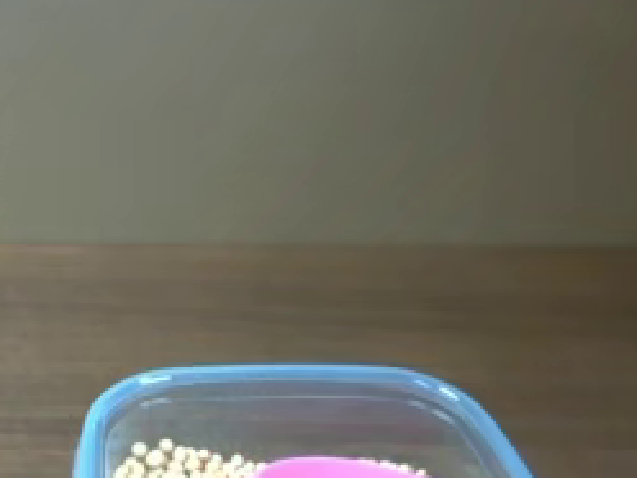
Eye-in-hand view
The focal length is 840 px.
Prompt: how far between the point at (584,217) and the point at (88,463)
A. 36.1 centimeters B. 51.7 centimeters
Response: B.

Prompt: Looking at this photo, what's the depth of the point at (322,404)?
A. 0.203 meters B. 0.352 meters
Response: B.

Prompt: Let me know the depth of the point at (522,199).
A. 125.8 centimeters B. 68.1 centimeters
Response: B.

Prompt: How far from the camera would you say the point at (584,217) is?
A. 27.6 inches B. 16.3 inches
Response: A.

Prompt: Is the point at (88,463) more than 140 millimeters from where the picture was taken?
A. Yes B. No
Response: A.

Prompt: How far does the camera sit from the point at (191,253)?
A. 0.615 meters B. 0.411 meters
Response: A.

